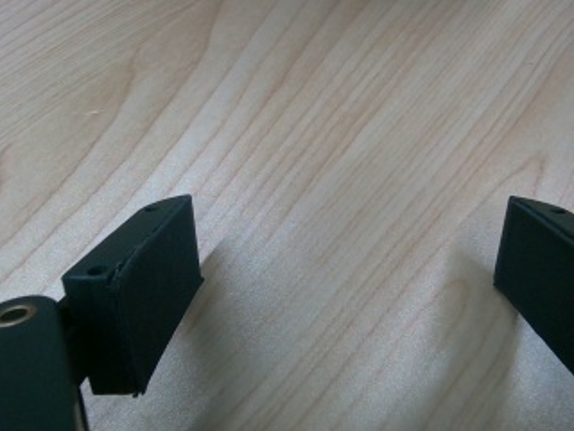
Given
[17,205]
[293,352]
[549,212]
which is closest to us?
[549,212]

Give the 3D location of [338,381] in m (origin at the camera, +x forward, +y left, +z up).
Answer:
(0.090, -0.012, -0.039)

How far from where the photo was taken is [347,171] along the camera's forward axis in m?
0.116

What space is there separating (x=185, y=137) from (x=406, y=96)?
0.240 feet

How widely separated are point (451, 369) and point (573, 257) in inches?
1.58

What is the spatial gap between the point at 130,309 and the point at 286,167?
6.5 centimetres

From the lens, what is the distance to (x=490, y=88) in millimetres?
127

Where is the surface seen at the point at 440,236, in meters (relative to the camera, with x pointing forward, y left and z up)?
(0.105, -0.043, -0.006)

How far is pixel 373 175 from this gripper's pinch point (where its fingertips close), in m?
0.020

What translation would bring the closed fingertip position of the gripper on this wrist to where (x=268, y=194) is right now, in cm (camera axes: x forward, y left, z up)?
(0.2, 2.4, 1.2)

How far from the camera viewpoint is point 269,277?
0.103 m

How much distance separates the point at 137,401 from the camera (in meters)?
0.092

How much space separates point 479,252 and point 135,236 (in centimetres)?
8.5

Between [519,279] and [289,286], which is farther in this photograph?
[289,286]

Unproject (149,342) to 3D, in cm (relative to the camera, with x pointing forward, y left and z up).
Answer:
(7.1, 2.4, -2.3)

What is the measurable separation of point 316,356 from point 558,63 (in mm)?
131

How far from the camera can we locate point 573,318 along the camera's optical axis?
66 mm

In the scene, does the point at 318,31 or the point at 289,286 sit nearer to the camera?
the point at 289,286

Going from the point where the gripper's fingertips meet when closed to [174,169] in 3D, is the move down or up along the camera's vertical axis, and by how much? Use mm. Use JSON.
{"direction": "up", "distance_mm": 20}

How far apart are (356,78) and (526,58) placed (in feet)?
0.205

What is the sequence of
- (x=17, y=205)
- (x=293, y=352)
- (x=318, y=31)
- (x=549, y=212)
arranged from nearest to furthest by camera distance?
(x=549, y=212)
(x=293, y=352)
(x=17, y=205)
(x=318, y=31)

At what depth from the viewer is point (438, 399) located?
87 millimetres

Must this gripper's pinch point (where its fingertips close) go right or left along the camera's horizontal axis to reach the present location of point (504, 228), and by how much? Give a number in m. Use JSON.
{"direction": "right", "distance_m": 0.030}

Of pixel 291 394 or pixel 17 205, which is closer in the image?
pixel 291 394

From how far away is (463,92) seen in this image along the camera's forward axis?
12.7 centimetres

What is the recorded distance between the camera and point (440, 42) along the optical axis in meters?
0.137

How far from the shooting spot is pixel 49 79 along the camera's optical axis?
5.45 inches
